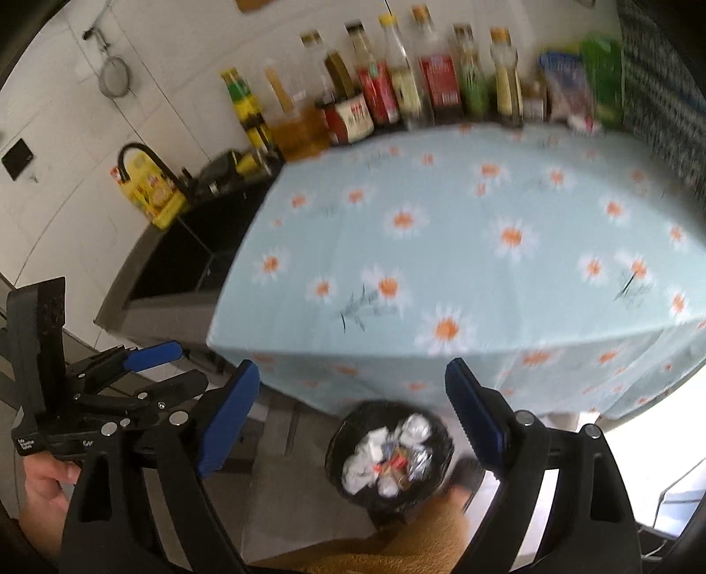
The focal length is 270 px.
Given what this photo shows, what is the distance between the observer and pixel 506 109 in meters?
0.337

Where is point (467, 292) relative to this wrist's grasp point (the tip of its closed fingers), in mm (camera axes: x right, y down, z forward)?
(111, -37, 112)

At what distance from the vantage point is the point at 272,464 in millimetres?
1007

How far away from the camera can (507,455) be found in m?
0.061

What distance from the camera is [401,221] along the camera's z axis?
32.2cm

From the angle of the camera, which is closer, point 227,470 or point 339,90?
point 339,90

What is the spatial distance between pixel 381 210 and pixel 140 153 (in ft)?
2.473

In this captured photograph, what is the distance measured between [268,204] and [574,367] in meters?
0.532

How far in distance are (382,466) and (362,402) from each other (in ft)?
0.560

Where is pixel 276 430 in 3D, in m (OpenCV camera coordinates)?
(-0.337, 0.628, 1.091)

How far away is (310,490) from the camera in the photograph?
89.9 centimetres

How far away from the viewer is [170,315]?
39.9 cm

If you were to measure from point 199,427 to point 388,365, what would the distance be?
0.211 m

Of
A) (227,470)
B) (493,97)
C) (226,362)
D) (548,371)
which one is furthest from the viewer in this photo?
(227,470)

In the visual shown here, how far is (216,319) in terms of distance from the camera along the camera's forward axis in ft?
1.122

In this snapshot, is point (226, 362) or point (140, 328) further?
point (226, 362)

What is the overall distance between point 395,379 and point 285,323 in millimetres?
140

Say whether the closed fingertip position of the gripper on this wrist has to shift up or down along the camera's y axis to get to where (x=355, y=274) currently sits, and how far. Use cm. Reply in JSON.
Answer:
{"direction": "up", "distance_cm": 5.7}

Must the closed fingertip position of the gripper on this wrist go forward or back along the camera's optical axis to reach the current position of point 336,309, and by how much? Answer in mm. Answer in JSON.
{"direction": "forward", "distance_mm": 154}

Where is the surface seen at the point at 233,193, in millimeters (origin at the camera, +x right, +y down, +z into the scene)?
(-286, -246, 592)

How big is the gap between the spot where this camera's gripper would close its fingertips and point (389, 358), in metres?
0.119

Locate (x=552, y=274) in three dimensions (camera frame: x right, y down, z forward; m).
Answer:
(0.202, -0.019, 0.214)

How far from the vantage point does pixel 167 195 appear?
637mm

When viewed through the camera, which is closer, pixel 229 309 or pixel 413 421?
pixel 229 309

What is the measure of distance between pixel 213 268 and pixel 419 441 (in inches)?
28.99

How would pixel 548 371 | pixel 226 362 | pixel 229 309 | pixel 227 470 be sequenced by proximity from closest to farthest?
1. pixel 548 371
2. pixel 229 309
3. pixel 226 362
4. pixel 227 470

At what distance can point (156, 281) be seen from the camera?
0.608 metres
